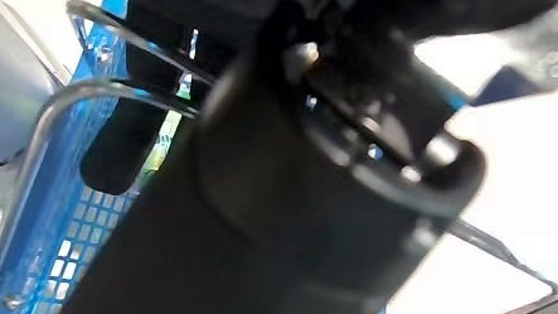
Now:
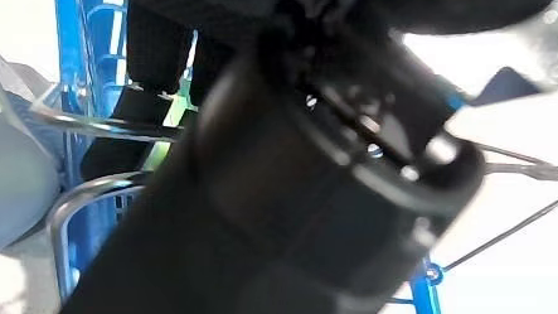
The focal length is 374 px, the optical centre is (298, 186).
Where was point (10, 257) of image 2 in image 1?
hidden
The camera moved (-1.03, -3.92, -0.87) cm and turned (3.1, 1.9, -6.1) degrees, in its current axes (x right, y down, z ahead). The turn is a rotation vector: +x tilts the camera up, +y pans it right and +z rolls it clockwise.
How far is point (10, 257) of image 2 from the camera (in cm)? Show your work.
In image 1: hidden, so can't triangulate
Depth ~ 41.2 cm
